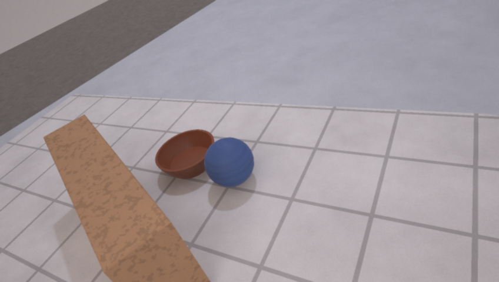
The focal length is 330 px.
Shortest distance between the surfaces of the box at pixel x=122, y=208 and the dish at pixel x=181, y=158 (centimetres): 2.3
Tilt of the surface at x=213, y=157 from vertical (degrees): 54
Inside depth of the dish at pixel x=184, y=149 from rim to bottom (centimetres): 1.4
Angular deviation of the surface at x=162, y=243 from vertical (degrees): 0
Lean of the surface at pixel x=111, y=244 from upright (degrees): 90
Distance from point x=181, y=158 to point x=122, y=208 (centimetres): 13.2
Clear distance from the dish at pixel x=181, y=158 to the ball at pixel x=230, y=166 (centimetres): 0.6
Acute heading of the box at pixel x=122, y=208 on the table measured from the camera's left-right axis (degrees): 52
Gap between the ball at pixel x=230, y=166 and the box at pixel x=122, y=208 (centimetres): 4.6
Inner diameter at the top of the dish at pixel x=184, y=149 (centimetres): 5.1
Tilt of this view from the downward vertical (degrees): 53
